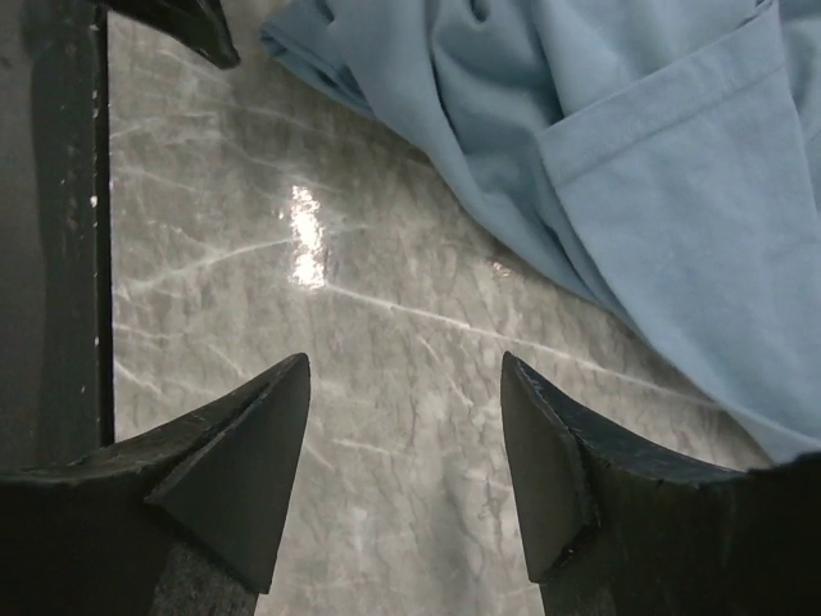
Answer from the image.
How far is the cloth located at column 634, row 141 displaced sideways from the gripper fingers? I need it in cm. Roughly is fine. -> Maybe 10 centimeters to the right.
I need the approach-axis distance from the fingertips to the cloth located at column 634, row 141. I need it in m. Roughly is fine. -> About 0.11 meters.
